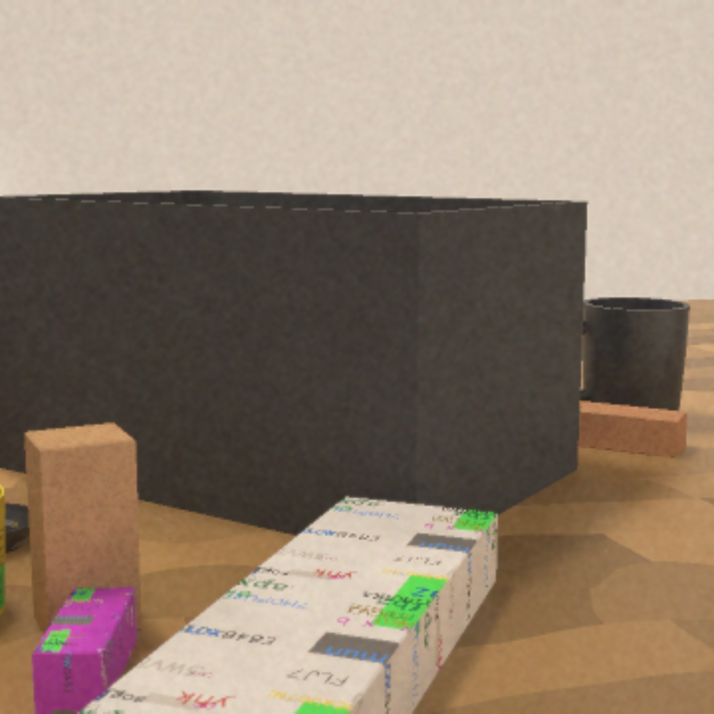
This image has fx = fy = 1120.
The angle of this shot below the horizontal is 10°.
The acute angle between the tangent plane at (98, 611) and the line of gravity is 90°.
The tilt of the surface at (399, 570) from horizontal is 0°.
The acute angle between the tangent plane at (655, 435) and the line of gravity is 0°.
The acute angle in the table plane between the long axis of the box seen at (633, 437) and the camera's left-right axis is 28°.
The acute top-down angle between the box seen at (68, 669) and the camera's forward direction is 1°.
